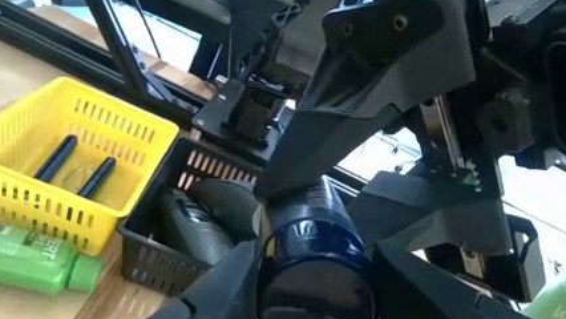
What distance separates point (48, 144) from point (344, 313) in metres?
0.361

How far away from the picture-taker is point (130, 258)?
0.920 ft

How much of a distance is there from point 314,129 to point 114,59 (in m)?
0.438

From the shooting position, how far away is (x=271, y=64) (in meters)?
0.474

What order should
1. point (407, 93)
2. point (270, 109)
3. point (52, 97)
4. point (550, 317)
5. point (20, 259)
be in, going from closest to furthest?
point (407, 93)
point (20, 259)
point (550, 317)
point (52, 97)
point (270, 109)

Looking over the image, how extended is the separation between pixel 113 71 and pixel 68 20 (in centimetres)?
17.2

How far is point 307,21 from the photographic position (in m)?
0.462

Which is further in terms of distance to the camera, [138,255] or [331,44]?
[138,255]

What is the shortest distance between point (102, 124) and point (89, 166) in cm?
4.2

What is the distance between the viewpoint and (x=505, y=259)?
18.5cm

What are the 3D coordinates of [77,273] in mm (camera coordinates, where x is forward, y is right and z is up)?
(266, -130, -72)

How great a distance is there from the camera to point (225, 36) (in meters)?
0.881

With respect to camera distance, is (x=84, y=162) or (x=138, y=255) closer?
(x=138, y=255)

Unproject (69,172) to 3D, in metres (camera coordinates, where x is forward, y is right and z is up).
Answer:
(0.369, -0.184, -0.011)

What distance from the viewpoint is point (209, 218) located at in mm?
339

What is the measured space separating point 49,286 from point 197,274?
8.9 cm

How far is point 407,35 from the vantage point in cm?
14.0

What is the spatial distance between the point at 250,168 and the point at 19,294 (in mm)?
214

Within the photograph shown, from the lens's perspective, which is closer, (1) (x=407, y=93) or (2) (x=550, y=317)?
(1) (x=407, y=93)

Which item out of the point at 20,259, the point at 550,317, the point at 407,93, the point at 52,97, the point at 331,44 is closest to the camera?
the point at 407,93

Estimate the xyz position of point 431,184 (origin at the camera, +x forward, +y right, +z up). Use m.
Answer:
(0.175, 0.060, -0.010)

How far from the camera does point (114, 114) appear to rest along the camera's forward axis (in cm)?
39.7

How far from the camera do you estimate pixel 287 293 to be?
9.2 cm
